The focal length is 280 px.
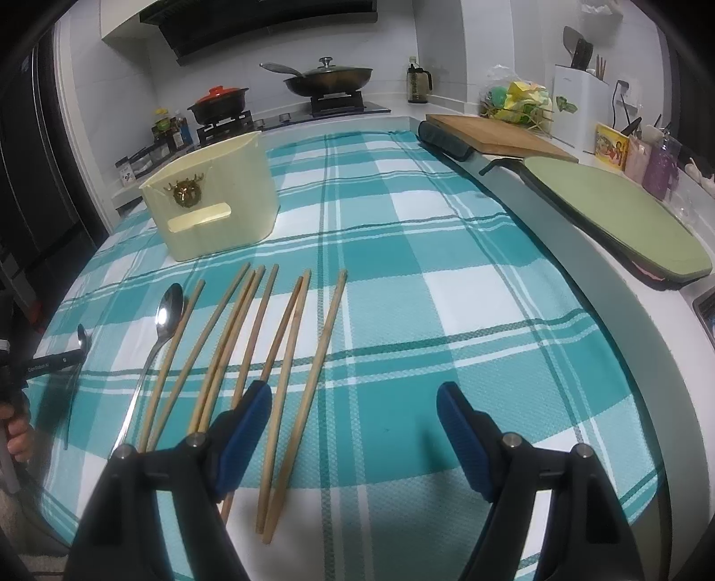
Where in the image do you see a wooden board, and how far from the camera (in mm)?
(492,134), 365 mm

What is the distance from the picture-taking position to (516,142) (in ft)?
1.106

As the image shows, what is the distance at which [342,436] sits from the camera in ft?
0.529

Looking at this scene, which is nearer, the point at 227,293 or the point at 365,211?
the point at 227,293

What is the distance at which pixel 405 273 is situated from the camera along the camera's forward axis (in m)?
0.256

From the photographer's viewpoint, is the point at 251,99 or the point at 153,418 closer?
the point at 153,418

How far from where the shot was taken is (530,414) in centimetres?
15.0

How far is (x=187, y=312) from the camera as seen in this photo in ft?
0.829

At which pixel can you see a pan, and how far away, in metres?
(331, 81), 0.660 metres

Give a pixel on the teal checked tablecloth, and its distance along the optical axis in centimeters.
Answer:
(402,224), 31.5 centimeters

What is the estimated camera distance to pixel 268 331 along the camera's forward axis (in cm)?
22.8

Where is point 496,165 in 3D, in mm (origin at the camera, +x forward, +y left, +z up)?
(302, -196, 197)

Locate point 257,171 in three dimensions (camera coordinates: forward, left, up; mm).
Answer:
(290, 116, 168)

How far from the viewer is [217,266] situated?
12.02 inches

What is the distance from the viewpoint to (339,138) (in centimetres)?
64.8

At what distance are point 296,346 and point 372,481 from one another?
11.9 centimetres

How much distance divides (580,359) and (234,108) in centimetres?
115.4

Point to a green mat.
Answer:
[626, 219]

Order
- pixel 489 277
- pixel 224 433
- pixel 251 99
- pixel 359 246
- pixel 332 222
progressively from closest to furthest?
pixel 224 433, pixel 489 277, pixel 359 246, pixel 332 222, pixel 251 99

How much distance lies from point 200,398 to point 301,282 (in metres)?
0.143

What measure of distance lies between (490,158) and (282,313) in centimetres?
35.3

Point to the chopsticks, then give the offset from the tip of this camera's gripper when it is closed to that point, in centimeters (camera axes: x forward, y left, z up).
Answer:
(281,330), offset (9.4, 6.1, 1.8)

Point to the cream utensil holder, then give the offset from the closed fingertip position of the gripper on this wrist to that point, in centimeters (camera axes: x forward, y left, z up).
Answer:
(215, 201), offset (14.4, 16.2, 16.2)
